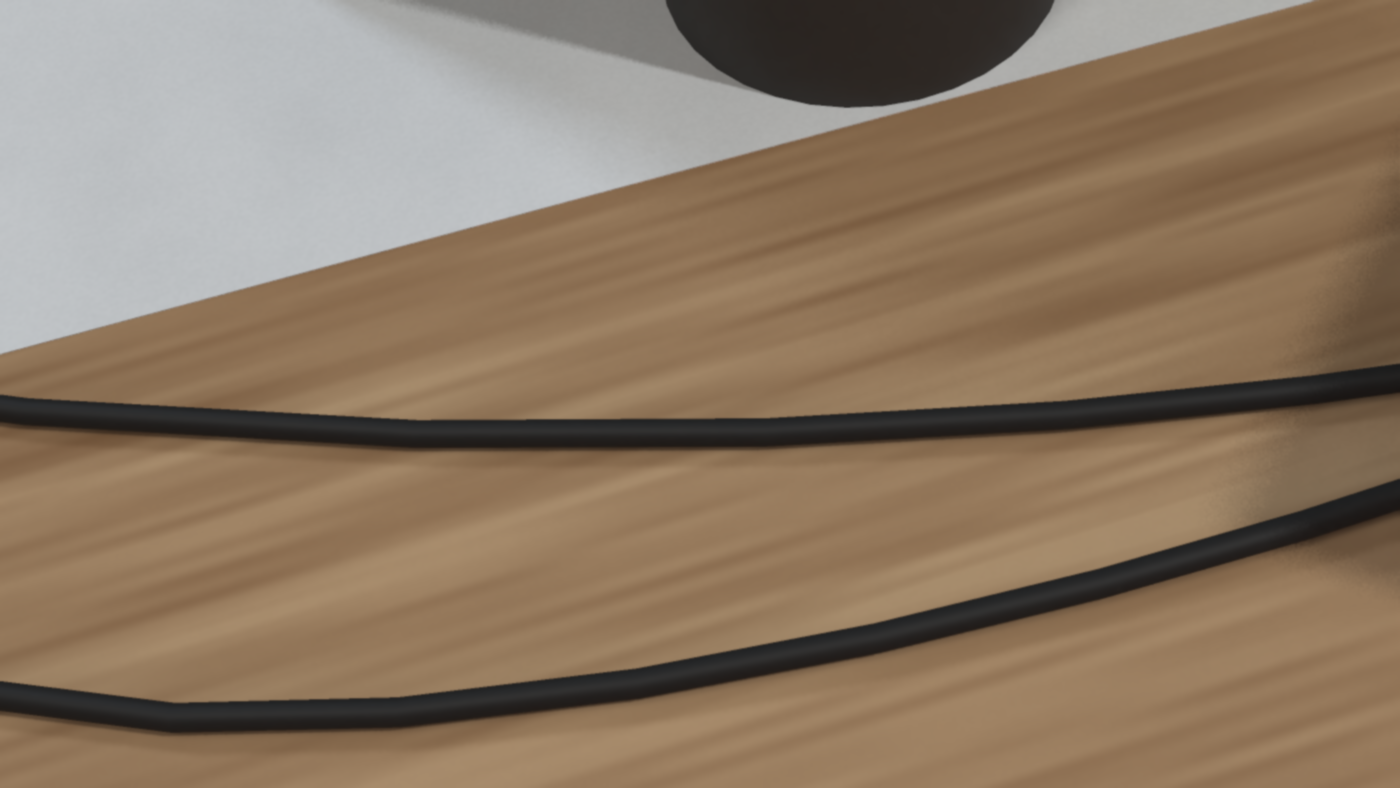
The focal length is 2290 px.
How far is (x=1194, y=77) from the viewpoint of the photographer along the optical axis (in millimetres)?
323

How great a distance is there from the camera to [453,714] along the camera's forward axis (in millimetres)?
271

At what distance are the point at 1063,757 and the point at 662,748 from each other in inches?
1.83

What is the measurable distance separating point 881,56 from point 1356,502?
3.56 inches

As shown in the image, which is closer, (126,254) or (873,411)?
(873,411)

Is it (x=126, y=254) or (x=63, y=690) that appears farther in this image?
(x=126, y=254)

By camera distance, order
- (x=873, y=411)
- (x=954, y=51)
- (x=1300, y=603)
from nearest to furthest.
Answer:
1. (x=1300, y=603)
2. (x=873, y=411)
3. (x=954, y=51)

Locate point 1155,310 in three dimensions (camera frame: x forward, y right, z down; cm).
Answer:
(30.0, 6.0, -1.1)

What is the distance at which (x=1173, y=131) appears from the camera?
0.318 metres

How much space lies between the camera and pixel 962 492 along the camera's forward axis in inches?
11.27

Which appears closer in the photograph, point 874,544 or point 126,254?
point 874,544

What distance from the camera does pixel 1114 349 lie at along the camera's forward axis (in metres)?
0.297

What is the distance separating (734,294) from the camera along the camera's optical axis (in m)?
0.308

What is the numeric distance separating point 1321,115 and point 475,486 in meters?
0.127

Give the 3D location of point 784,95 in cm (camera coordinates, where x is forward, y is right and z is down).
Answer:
(32.7, 1.2, -4.3)

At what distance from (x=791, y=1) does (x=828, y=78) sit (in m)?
0.015

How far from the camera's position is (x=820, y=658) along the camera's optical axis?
0.889 ft

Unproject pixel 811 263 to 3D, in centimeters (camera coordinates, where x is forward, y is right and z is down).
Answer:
(31.0, 1.5, -1.8)

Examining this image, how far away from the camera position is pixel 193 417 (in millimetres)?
299

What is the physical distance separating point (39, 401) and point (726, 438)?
0.092 meters

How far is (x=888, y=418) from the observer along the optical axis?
28.9 centimetres

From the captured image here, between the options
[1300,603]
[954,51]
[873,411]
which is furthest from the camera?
[954,51]
